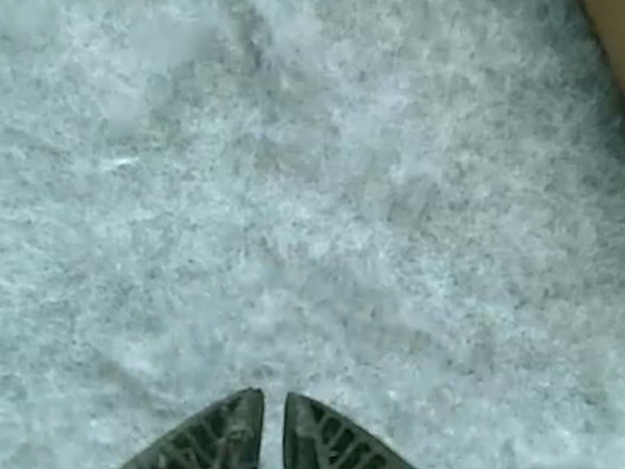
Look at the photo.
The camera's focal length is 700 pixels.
- the spot at pixel (558, 369) distance from lens: 13.6 centimeters
- the spot at pixel (178, 210) depth estimate: 13.7 centimeters
- spatial distance the spot at pixel (178, 210) to the spot at pixel (330, 157): 3.1 centimeters
- the spot at pixel (525, 77) depth value: 14.7 centimeters
- depth to the spot at pixel (253, 116): 14.1 centimeters
- the spot at pixel (91, 350) observed depth: 13.0 centimeters
